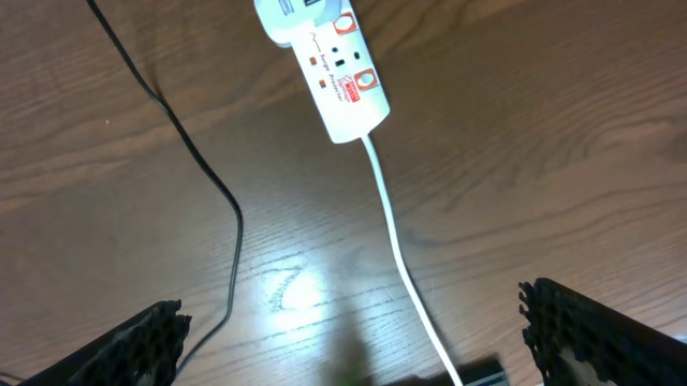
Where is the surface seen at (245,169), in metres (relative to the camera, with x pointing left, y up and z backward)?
(0.100, 0.023, -0.368)

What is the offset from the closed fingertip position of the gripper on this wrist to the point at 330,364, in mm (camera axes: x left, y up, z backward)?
(12, -177, -331)

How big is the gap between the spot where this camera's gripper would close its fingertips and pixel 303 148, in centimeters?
28.6

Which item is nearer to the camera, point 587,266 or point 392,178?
point 392,178

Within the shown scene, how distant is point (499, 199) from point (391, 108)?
16.1 centimetres

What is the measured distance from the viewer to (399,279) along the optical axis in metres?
0.41

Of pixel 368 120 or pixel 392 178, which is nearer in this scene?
pixel 368 120

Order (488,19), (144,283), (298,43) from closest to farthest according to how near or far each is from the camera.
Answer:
(298,43) < (488,19) < (144,283)

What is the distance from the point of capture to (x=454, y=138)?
0.37 metres

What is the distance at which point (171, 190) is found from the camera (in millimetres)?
369

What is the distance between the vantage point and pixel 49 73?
337mm

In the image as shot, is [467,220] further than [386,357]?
No

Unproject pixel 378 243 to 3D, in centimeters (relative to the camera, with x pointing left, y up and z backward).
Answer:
(-4.3, -5.9, -39.4)

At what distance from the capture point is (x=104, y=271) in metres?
0.39

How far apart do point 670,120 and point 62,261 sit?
687 millimetres

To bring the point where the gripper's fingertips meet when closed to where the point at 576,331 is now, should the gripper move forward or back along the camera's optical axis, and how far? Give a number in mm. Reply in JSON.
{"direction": "back", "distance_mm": 21}

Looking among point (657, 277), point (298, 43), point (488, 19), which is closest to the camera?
point (298, 43)

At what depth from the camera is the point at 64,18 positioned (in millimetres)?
327

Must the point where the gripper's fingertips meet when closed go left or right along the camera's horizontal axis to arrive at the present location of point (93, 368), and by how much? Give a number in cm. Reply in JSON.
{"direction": "left", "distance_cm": 4.6}

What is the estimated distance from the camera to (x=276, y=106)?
356 millimetres

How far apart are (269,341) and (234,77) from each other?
302 millimetres

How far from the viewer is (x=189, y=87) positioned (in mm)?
347

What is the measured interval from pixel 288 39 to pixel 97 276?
1.089ft

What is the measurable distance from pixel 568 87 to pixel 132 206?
48.2 centimetres

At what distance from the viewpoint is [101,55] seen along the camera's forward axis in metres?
0.34

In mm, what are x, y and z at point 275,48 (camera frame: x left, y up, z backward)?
(64, 142, -344)
